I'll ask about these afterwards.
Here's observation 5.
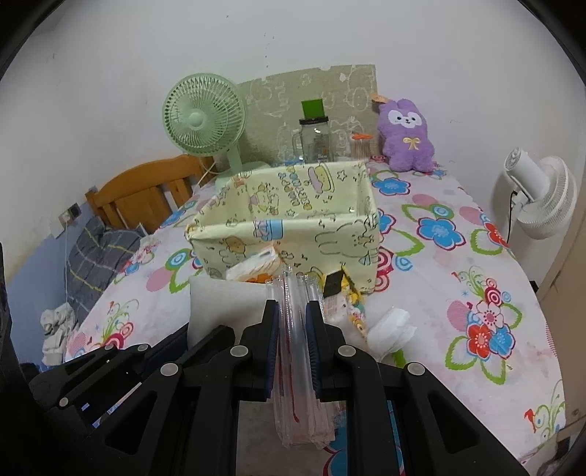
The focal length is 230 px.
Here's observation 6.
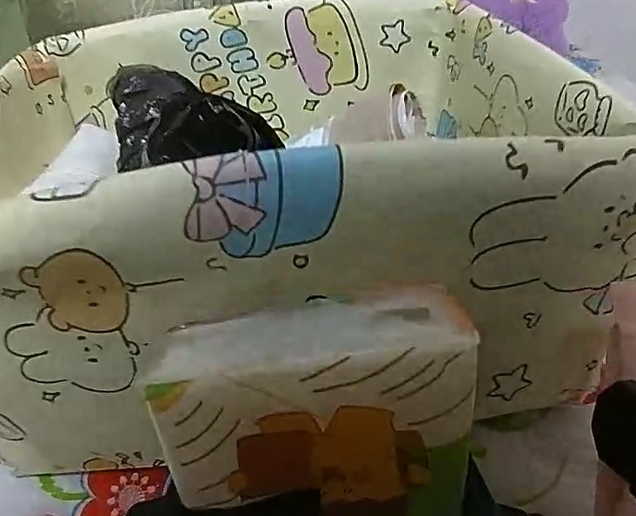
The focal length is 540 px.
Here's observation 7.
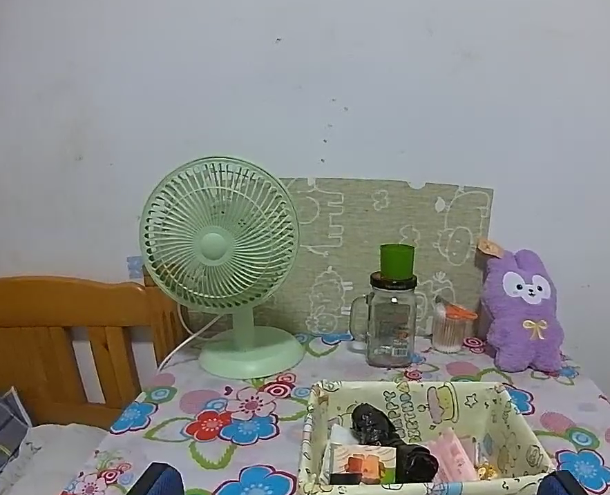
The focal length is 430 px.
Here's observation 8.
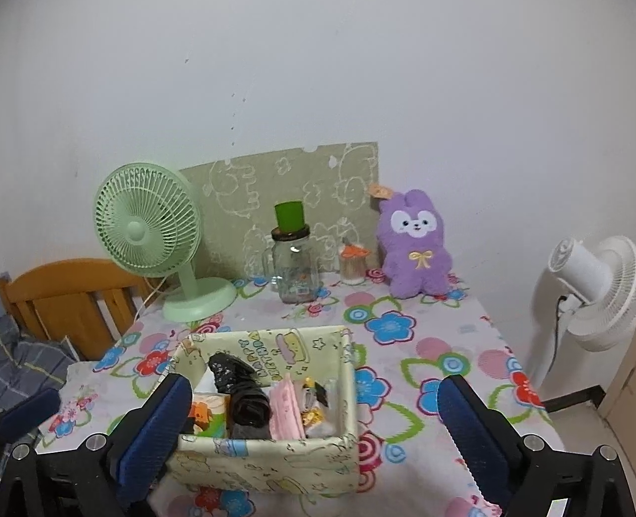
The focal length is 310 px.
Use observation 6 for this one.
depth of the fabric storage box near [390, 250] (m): 0.104
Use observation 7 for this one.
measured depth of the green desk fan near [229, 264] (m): 0.548
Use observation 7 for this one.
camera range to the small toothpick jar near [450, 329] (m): 0.679
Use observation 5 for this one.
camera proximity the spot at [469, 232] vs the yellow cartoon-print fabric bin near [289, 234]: yellow cartoon-print fabric bin near [289, 234]
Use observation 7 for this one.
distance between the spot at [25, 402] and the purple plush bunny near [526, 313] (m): 1.147
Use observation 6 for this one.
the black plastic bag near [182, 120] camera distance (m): 0.138
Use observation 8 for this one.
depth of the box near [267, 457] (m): 0.197
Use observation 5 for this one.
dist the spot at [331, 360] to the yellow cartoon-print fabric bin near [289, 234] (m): 0.137
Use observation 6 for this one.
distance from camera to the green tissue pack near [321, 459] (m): 0.081
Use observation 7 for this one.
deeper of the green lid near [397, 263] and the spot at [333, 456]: green lid near [397, 263]
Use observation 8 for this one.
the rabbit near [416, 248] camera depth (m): 0.549
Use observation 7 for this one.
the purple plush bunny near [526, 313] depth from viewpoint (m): 0.617
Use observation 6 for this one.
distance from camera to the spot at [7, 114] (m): 0.171
